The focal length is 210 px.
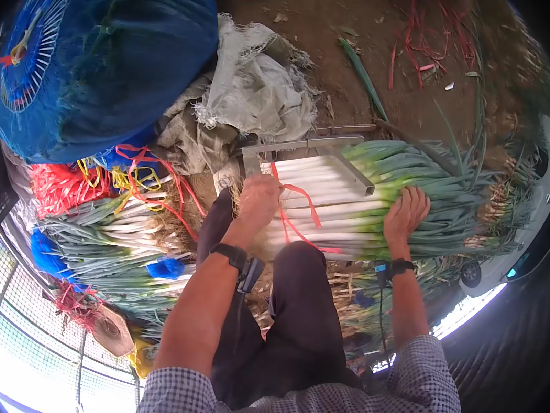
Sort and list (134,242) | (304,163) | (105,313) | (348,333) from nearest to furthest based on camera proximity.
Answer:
(304,163) → (134,242) → (105,313) → (348,333)

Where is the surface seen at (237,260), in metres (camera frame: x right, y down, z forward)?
(-0.062, 0.090, 0.340)

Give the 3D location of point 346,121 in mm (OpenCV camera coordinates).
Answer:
(306, -361, 811)

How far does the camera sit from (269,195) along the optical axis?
42.8cm

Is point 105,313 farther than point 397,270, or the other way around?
point 105,313

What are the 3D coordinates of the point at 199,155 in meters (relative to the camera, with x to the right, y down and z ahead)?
(-0.253, -0.173, 0.665)

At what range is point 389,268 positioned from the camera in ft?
1.483

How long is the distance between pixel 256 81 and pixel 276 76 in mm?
81

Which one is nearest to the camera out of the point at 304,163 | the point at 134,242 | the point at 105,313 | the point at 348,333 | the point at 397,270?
the point at 397,270

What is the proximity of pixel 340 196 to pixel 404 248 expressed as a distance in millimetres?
211

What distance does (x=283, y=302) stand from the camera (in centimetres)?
45.4

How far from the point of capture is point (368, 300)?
1.427 meters

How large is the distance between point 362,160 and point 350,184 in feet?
0.446

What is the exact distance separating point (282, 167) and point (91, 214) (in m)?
0.882

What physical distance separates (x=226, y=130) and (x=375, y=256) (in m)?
0.603

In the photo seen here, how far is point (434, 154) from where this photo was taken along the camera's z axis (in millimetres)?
581

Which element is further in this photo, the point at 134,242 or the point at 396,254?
the point at 134,242

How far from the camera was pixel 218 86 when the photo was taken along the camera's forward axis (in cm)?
41.2

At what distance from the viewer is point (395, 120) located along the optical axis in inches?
33.73

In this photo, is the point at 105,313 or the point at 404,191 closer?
the point at 404,191

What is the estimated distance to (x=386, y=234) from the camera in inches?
18.37

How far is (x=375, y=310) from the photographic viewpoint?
1.463m

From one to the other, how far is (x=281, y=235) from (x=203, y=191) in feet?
1.558
